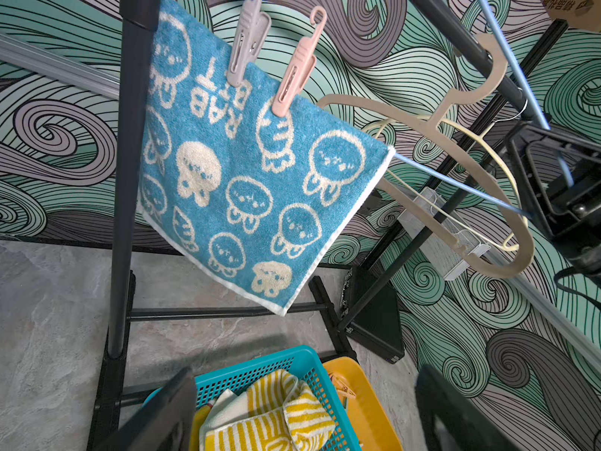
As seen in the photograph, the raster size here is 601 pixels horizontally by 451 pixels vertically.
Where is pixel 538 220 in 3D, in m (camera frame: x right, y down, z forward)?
(0.184, -0.004, 0.190)

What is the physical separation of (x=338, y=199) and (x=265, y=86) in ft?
0.403

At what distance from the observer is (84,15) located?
1.416 feet

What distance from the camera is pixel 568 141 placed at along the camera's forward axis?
0.170 m

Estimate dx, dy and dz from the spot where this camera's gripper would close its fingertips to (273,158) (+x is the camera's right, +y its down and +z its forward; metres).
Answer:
(-0.030, -0.117, 0.172)

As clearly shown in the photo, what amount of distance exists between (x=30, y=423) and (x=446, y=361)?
102.0 cm

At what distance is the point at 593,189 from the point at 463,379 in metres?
0.836

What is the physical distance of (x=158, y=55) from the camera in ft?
0.815

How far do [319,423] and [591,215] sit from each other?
47.5 cm

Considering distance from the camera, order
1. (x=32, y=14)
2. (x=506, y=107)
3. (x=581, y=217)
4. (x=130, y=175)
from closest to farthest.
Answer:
(x=581, y=217) → (x=130, y=175) → (x=32, y=14) → (x=506, y=107)

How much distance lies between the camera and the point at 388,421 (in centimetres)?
59.1

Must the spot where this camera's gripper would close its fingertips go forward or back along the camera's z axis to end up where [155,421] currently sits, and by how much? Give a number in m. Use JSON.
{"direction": "back", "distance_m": 0.026}

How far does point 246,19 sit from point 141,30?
85 mm

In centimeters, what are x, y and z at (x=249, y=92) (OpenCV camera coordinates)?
(-4.8, -12.0, 24.6)

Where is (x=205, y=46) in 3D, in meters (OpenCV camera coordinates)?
(-0.088, -0.155, 0.239)

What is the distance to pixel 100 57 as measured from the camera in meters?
0.472

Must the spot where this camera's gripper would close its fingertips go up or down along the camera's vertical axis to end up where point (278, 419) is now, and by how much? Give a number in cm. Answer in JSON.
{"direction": "down", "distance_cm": 27.6}

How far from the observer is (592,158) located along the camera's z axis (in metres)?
0.167

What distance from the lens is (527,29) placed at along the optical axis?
2.223ft

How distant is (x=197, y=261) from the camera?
0.366m

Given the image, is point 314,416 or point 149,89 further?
point 314,416

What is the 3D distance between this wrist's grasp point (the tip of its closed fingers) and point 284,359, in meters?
0.516

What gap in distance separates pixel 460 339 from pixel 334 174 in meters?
0.833

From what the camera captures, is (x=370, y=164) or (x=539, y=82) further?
(x=539, y=82)

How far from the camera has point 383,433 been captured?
0.590m

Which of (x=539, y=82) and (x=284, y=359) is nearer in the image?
(x=284, y=359)

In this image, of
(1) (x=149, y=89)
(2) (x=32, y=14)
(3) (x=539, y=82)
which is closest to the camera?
(1) (x=149, y=89)
